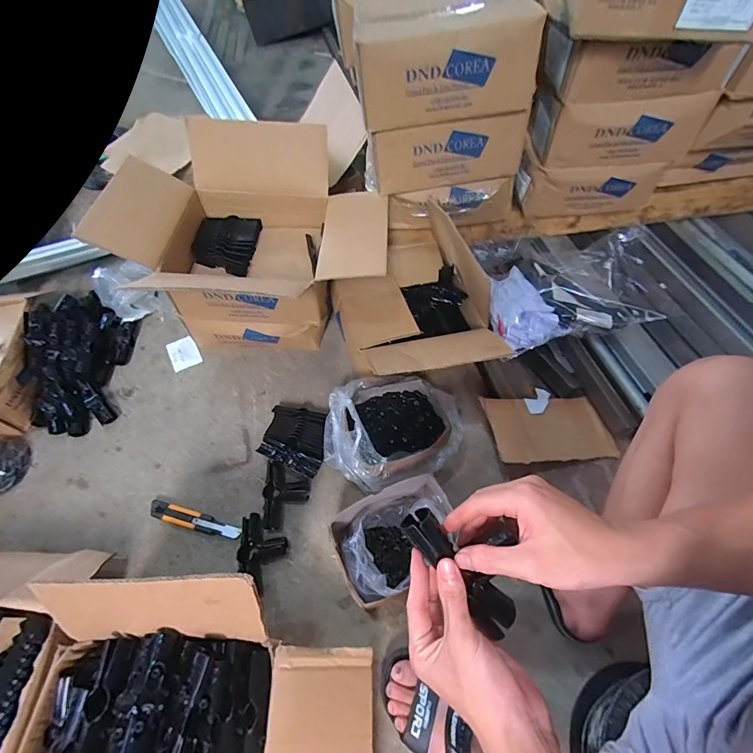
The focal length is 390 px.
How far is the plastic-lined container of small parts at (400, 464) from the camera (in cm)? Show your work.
Edges: (323, 434), (463, 434)
Actual span ≈ 27.8 cm
Span in the image = 463 - 323 = 140 px
Distance = focal length × actual span / span in the image = 390 × 27.8 / 140 = 77.4 cm
